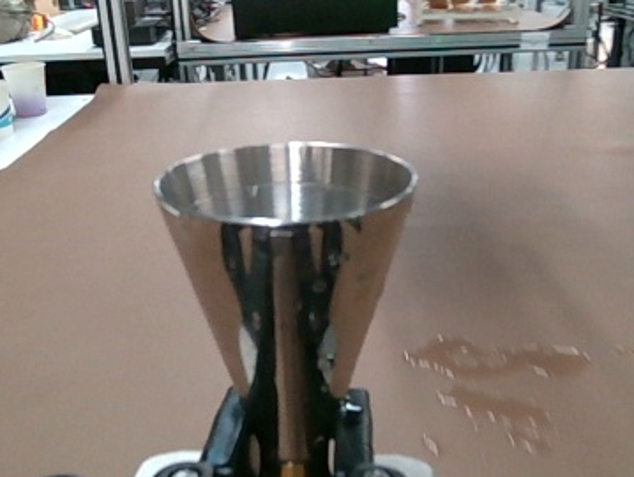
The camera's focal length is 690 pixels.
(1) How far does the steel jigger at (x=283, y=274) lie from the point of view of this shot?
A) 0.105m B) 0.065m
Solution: A) 0.105m
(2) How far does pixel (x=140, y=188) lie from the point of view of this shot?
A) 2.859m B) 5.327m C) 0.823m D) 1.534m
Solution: C) 0.823m
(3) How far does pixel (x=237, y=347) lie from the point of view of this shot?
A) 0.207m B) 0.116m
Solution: B) 0.116m
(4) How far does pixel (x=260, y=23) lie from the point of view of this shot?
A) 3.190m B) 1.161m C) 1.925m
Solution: C) 1.925m
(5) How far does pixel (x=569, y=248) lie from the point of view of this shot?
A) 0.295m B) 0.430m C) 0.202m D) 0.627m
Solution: D) 0.627m
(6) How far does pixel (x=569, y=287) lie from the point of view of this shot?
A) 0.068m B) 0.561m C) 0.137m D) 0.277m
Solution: B) 0.561m
